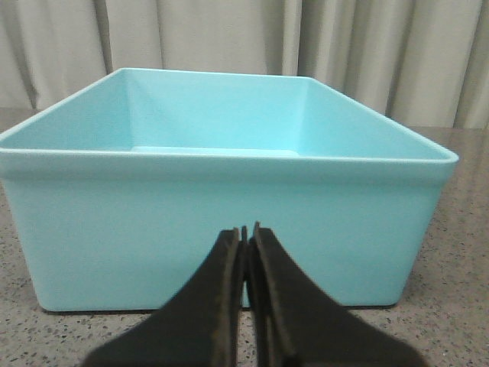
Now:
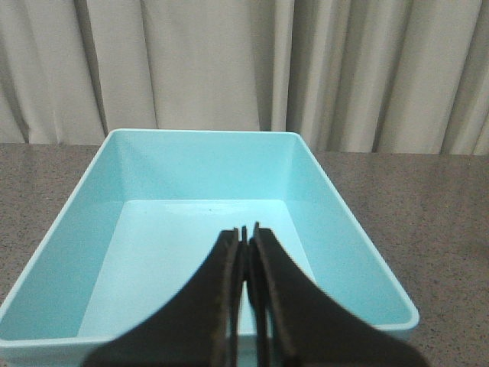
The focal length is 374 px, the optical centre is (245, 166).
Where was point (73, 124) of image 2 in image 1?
[81, 88]
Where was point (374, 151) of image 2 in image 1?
hidden
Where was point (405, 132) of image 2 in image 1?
[417, 103]
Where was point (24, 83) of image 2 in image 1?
[34, 45]
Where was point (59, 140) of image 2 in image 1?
hidden
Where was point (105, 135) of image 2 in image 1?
hidden
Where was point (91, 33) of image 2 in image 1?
out of view
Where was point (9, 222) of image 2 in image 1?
hidden
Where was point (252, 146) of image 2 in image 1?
[263, 89]
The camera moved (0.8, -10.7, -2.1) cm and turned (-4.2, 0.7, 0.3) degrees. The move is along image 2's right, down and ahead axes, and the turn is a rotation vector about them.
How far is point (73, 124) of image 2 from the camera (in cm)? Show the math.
Match in image 1: (81, 88)
Lens distortion: small
With the camera's turn undone = (81, 88) rotated by (4.2, -0.7, -0.3) degrees = (72, 59)
Shift in y = 59 - 124 = -65 px
Pixels from centre = 59 - 166 = -107 px
Depth = (focal length * move down - pixels from centre * move ahead) / shift = (374 * (-10.7) - (-107) * (-2.1)) / (-65) = (-4001.8 - 224.7) / (-65) = -4226.5 / (-65) = 65.0 cm
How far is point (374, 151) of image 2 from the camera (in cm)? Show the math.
Match in image 1: hidden, so can't triangulate
Depth ≈ 75.4 cm
